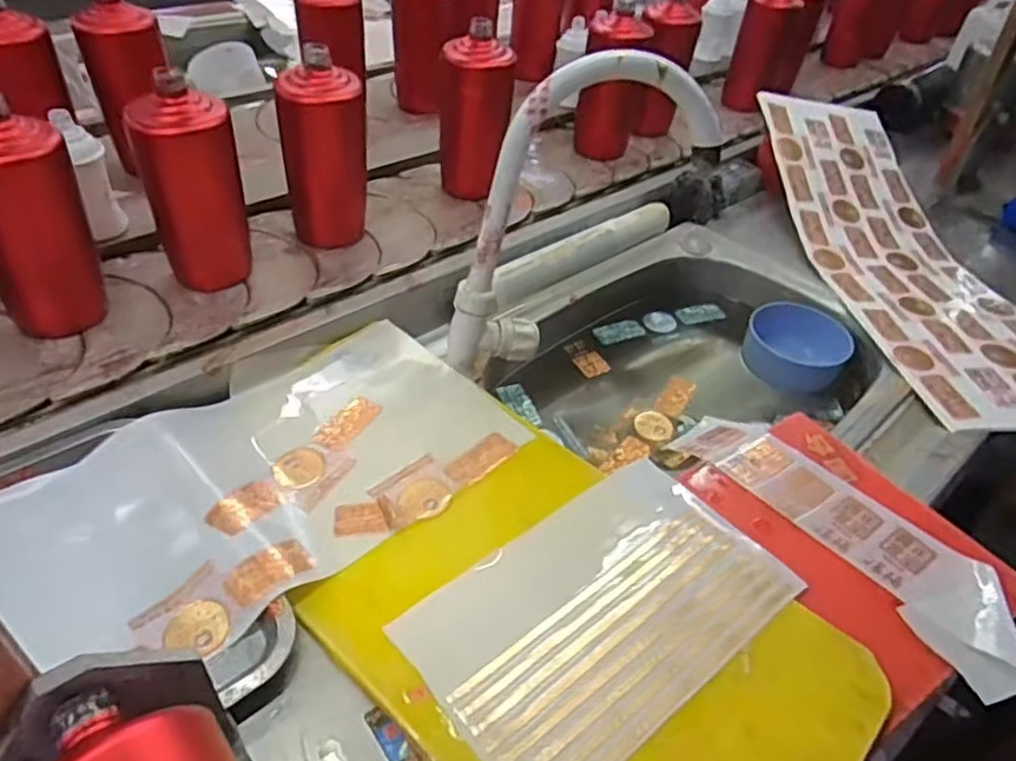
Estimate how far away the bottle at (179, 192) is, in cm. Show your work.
Endpoints: (160, 68), (225, 289)
Actual size: about 21.3 cm
Size in the image = sqrt((225 - 160)^2 + (289 - 68)^2) = 230 px
Focal length: about 690 px
Depth = focal length * actual size / size in the image = 690 * 21.3 / 230 = 63.9 cm
